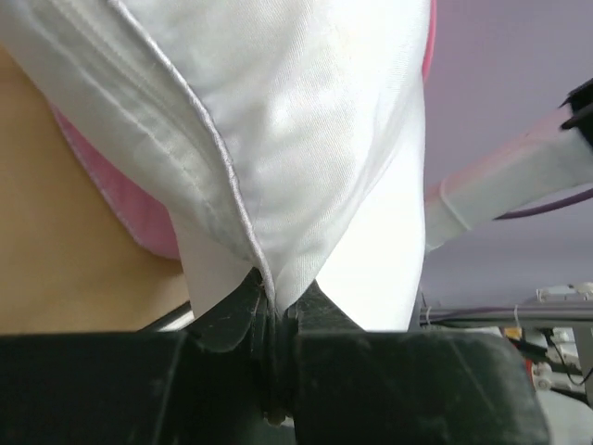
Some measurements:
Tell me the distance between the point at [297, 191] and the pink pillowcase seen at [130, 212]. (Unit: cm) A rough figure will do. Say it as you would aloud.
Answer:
Twenty-four centimetres
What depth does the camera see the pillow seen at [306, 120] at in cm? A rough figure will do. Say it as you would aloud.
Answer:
Thirteen centimetres
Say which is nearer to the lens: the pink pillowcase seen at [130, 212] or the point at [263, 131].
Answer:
The point at [263, 131]
